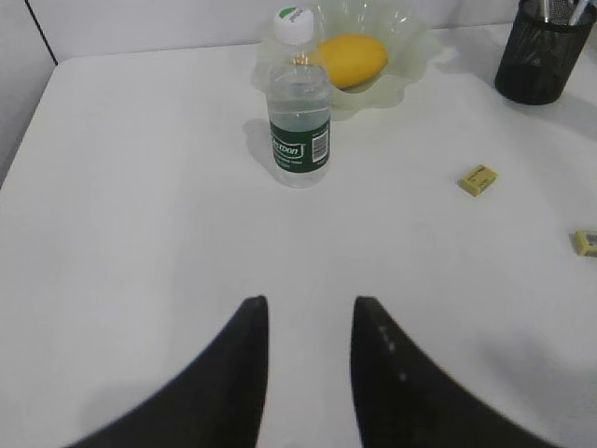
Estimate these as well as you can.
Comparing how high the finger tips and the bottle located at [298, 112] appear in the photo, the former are lower.
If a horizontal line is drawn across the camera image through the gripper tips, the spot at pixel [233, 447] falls below it.
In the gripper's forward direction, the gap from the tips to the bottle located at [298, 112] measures 0.302 metres.
